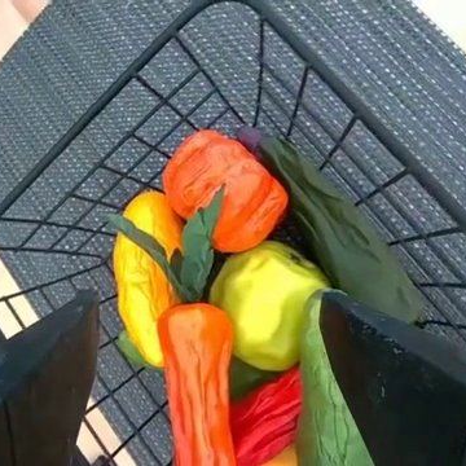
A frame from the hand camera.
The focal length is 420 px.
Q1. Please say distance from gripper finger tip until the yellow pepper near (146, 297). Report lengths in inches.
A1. 5.8 in

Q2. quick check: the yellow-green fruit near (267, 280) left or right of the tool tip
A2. Right

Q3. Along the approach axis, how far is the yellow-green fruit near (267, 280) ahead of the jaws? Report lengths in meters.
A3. 0.112 m

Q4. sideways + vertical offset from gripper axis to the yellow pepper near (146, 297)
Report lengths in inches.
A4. 1.1 in left, 2.6 in down

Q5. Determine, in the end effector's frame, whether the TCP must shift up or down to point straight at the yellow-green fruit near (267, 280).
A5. Down

